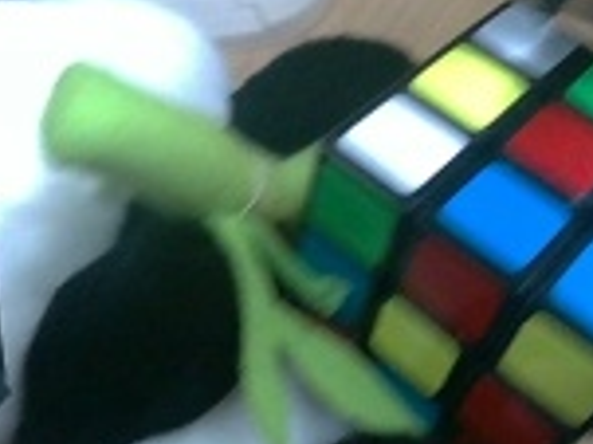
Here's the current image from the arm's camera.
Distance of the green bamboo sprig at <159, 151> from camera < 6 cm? no
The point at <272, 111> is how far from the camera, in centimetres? approx. 20.2 cm
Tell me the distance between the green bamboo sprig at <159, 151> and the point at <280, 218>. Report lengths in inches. approx. 1.1 in
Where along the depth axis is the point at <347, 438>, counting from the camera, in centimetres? approx. 14.3 cm
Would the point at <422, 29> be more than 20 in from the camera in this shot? no
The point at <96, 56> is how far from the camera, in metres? approx. 0.180 m
